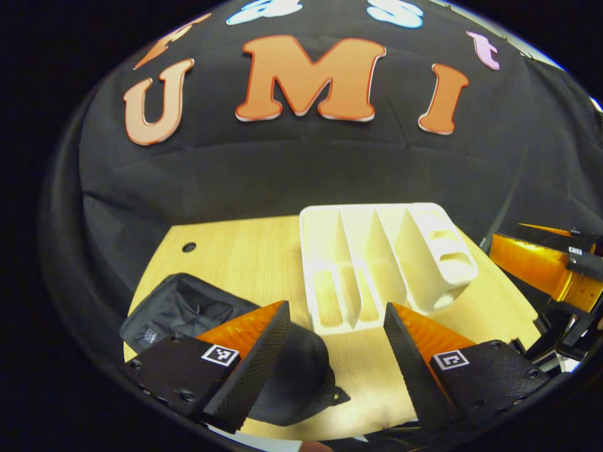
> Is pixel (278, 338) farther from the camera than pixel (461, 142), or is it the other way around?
pixel (461, 142)
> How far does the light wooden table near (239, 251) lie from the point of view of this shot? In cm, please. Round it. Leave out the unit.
60
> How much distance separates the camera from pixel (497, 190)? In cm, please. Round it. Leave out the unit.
53
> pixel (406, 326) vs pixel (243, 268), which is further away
pixel (243, 268)
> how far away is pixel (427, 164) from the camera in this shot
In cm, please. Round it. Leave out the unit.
54
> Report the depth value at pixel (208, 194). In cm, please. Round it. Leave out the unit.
62
